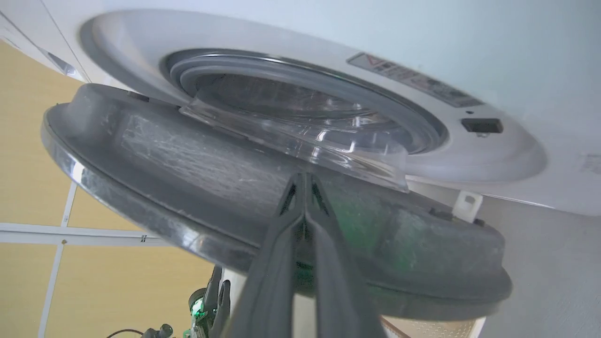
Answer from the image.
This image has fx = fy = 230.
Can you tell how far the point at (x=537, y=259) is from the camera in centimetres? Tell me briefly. The point at (x=537, y=259) sits about 44.1 centimetres away.
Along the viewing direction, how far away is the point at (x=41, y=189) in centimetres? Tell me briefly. It's 87.0 centimetres away.
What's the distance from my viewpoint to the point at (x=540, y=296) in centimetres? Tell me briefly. About 42.6 centimetres.
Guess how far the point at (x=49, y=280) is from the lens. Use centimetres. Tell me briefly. Around 91.8 centimetres.
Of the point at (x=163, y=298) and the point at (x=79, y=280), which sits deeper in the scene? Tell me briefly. The point at (x=163, y=298), it's more distant.
